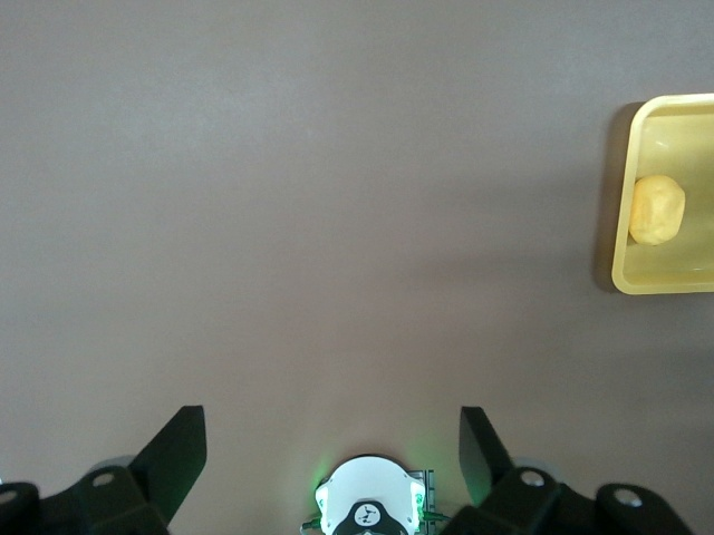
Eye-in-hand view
Give an estimate of the distance between the tray at pixel (625, 273) and pixel (200, 320). Reply in plain English. roughly 62.9 cm
Which is the more faraway one, pixel (328, 83) or pixel (425, 338)? Reply in plain English. Pixel (425, 338) is further away.
Check whether pixel (200, 320) lies at a greater depth than the potato at pixel (657, 207). True or false? True.
Checking: how far is the tray at pixel (625, 273) from my camera right now? Reply in plain English. It's roughly 61.4 cm from the lens.
Pixel (411, 293) — depth? Reply in plain English. Depth: 63.4 cm.
How far into the scene is pixel (395, 41), counting from the camera? Reply in plain English. I'd estimate 54.1 cm.
